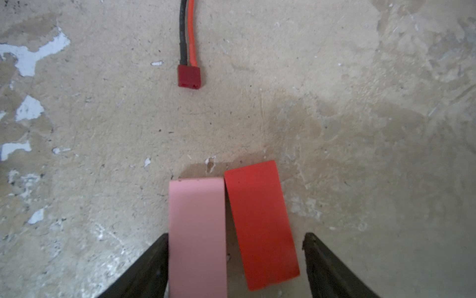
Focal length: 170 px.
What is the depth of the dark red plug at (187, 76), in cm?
9.6
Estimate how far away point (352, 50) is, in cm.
12.3
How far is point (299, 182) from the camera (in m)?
0.109
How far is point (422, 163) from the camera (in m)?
0.119
